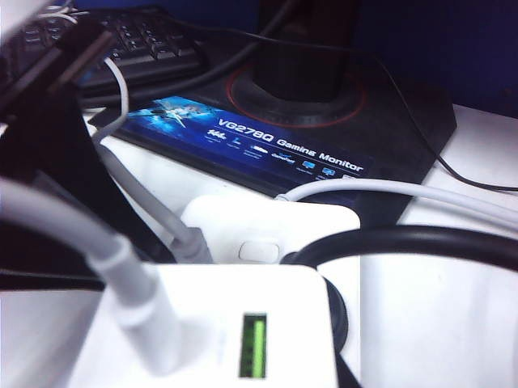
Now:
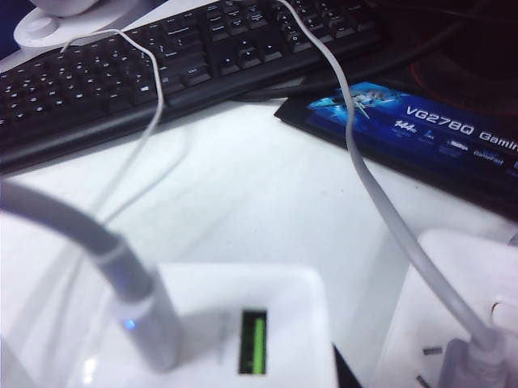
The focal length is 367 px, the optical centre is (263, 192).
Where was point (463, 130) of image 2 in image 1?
[264, 138]
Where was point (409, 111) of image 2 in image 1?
[221, 123]
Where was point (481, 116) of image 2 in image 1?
[279, 128]
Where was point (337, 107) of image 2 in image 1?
[155, 117]
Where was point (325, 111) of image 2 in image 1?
[143, 120]
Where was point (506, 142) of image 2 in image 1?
[297, 147]
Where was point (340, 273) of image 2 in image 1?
hidden
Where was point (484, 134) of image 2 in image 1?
[281, 141]
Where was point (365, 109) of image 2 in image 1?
[182, 120]
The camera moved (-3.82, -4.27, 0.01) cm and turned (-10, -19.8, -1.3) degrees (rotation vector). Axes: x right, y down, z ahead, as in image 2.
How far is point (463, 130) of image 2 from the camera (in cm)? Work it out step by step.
In image 1: (264, 138)
Lens distortion: small
With the camera's turn undone = (264, 138) rotated by (10, 19.8, 1.3) degrees = (402, 65)
Parallax in y = 65 - 130 = -65 px
Pixels from centre = 65 - 192 = -127 px
Depth = (focal length · move down - pixels from centre · move ahead) / parallax = (367 · (-4.27) - (-127) · 0.01) / (-65) = (-1567.09 - (-1.27)) / (-65) = -1565.82 / (-65) = 24.1 cm
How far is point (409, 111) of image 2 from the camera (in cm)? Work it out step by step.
In image 1: (221, 123)
Lens distortion: small
With the camera's turn undone = (221, 123) rotated by (10, 19.8, 1.3) degrees = (354, 51)
Parallax in y = 51 - 111 = -60 px
Pixels from centre = 51 - 192 = -141 px
Depth = (focal length · move down - pixels from centre · move ahead) / parallax = (367 · (-4.27) - (-141) · 0.01) / (-60) = (-1567.09 - (-1.41)) / (-60) = -1565.68 / (-60) = 26.1 cm
